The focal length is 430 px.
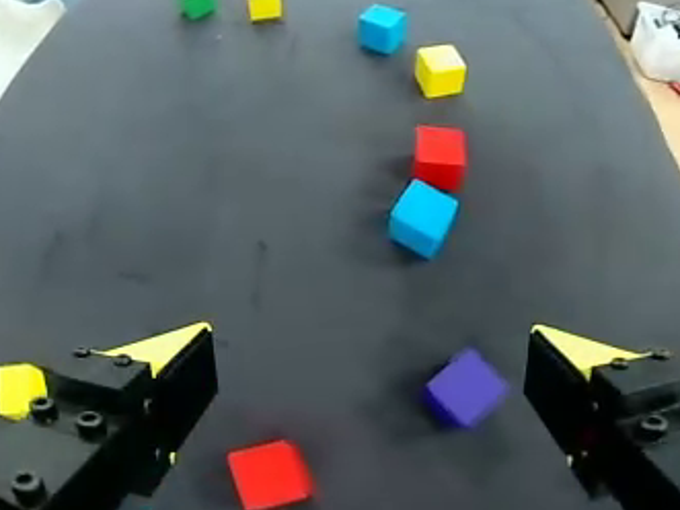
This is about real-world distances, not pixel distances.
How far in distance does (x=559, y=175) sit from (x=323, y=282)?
18.7cm

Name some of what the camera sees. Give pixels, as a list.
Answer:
- yellow cube [19,391]

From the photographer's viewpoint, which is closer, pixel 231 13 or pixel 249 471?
pixel 249 471

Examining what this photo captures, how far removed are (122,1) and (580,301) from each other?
57.3 cm

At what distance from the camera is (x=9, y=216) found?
0.937 feet

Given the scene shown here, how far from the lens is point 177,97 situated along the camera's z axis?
33.5 centimetres

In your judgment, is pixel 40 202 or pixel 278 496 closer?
pixel 278 496

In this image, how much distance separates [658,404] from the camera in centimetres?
6.4

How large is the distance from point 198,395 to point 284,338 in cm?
15.0

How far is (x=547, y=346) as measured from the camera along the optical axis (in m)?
0.098

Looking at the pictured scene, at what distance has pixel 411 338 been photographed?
0.242 meters

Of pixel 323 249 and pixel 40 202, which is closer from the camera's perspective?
pixel 323 249

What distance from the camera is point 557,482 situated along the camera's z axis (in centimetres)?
19.7

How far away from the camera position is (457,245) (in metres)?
0.266

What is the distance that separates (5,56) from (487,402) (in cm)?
150.2

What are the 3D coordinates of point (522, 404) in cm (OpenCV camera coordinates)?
(10.0, 8.8, 22.0)

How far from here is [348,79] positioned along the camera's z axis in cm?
33.5

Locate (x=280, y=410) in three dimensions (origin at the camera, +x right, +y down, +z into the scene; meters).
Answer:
(-0.033, 0.086, 0.227)
